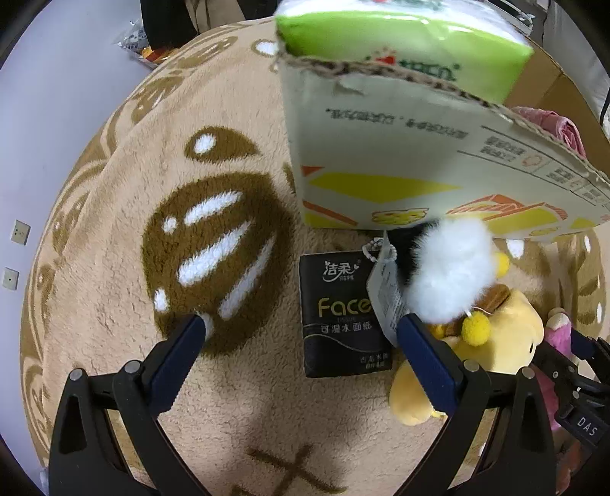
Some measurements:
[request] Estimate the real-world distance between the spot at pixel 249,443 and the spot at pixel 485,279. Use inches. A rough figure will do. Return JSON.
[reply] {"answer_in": 7}
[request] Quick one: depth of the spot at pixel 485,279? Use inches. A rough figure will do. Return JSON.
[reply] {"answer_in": 4}
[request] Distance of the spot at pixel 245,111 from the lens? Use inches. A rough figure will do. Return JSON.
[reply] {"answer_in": 6}
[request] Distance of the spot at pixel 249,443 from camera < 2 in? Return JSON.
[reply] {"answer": false}
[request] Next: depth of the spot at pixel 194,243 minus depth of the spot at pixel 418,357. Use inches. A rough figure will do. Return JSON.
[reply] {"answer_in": 2}
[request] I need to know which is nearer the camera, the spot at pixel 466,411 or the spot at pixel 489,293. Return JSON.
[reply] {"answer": "spot at pixel 466,411"}
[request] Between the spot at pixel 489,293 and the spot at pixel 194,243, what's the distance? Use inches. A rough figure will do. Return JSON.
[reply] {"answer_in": 7}
